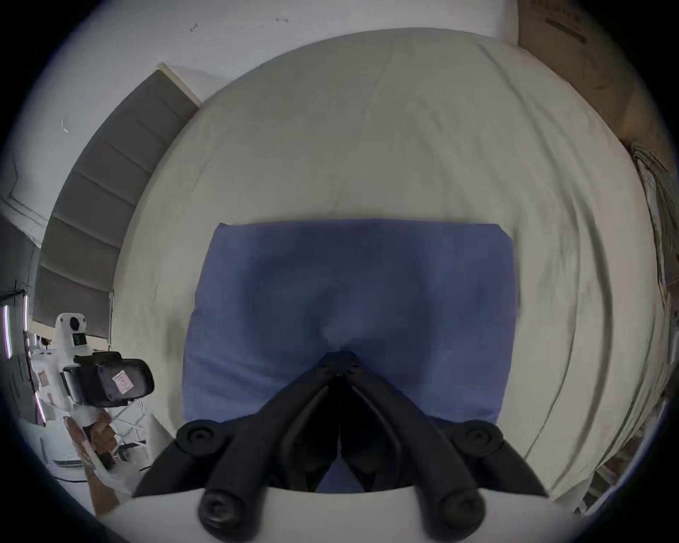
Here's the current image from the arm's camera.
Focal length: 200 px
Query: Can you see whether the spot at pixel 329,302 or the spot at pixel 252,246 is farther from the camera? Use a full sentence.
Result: Comparing the spot at pixel 329,302 with the spot at pixel 252,246, the object at greater depth is the spot at pixel 252,246.
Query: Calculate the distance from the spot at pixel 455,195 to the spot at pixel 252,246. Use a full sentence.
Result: The spot at pixel 455,195 and the spot at pixel 252,246 sit about 0.164 meters from each other.
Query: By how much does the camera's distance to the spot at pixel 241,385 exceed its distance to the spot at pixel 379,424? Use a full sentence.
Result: The difference in camera distance, the spot at pixel 241,385 minus the spot at pixel 379,424, is 0.076 meters.
